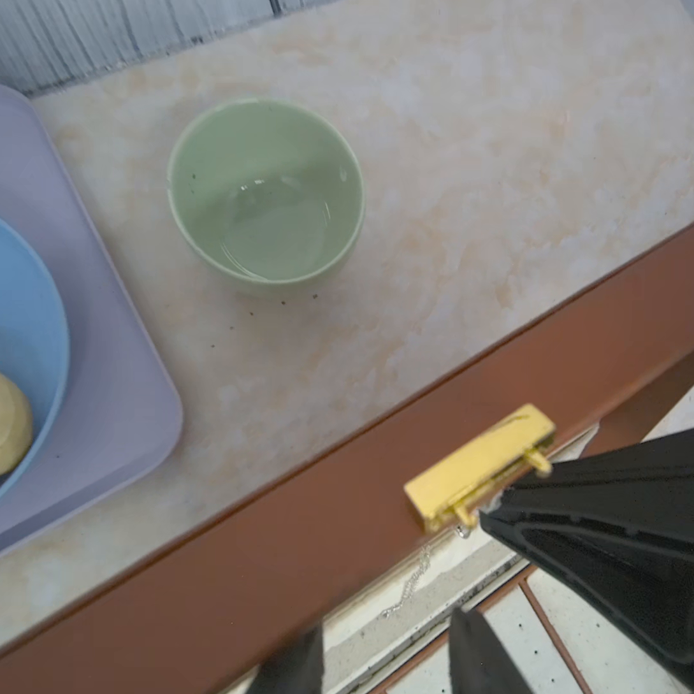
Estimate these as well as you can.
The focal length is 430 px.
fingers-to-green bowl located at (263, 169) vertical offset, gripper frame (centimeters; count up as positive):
7.4
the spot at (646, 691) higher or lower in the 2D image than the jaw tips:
lower
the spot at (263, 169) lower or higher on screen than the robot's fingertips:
higher
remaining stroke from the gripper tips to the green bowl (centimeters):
24.3
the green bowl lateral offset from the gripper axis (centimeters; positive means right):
-7.0
